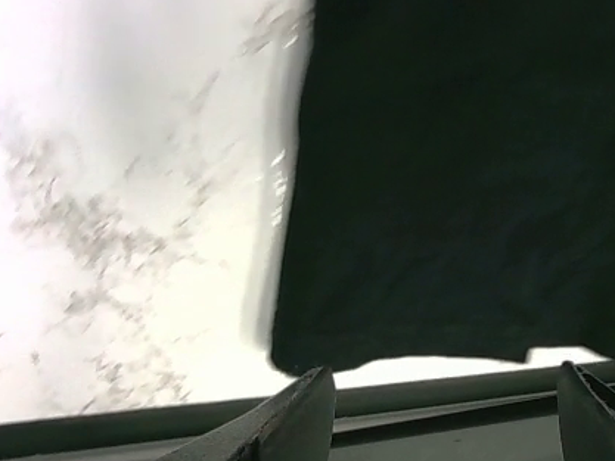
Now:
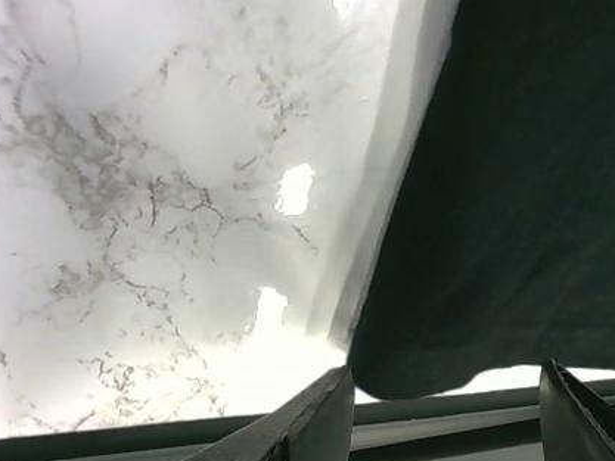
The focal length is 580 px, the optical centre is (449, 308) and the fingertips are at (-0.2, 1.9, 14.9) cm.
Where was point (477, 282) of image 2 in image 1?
[352, 291]
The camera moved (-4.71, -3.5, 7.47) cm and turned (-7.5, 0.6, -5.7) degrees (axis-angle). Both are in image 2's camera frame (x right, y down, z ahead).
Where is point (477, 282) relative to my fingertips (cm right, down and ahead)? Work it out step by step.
Same point in image 1: (352, 291)
Lens distortion: small
Without the rotation = (352, 291) rotated by (7.5, -0.6, 5.7) degrees = (350, 204)
Shift in x = 350 - 477 = -127 px
Pixels from centre = 350 - 449 = -99 px
Depth = (focal length × move right - pixels from centre × move ahead) / shift = (580 × (-4.71) - (-99) × 7.47) / (-127) = (-2731.8 - (-739.53)) / (-127) = -1992.27 / (-127) = 15.7 cm
Right of the camera = (x - centre x) × depth / focal length = (477 - 449) × 15.7 / 580 = 0.8 cm
Down from the camera = (y - centre y) × depth / focal length = (282 - 308) × 15.7 / 580 = -0.7 cm
From the fingertips = (right, down, depth) - fingertips = (0.8, -0.7, 15.7) - (-0.2, 1.9, 14.9) = (1.0, -2.6, 0.8) cm
Would closing now pinch that exact spot? no
